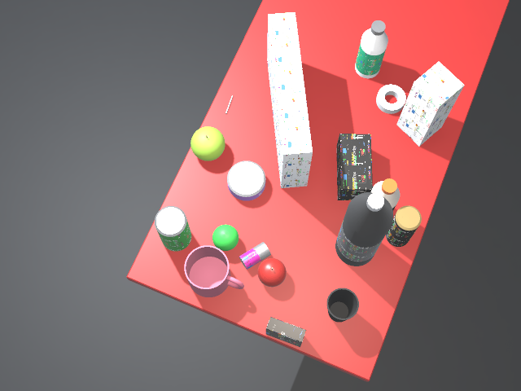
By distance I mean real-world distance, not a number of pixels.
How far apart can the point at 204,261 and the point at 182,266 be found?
0.05 metres

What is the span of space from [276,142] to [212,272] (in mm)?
328

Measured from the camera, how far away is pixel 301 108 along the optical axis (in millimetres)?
1544

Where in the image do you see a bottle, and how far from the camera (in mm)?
(363, 228), 1412 mm

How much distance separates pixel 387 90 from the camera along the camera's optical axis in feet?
5.77

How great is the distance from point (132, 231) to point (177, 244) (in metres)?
1.02

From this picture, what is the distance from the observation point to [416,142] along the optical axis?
5.680ft

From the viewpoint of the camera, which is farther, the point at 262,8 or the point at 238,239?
the point at 262,8

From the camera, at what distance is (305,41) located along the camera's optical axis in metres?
1.82

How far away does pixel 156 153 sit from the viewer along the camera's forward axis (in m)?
2.68

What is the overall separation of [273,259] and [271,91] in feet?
1.30

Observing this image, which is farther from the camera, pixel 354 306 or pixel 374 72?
pixel 374 72

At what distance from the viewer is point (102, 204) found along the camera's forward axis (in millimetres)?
2615

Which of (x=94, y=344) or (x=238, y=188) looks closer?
(x=238, y=188)

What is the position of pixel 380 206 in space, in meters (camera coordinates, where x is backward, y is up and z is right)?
(-1.359, -0.020, 0.215)

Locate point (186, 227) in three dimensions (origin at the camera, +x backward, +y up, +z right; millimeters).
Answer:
(-1555, -66, -152)

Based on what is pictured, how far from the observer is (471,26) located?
1836mm

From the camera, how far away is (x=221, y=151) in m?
1.68
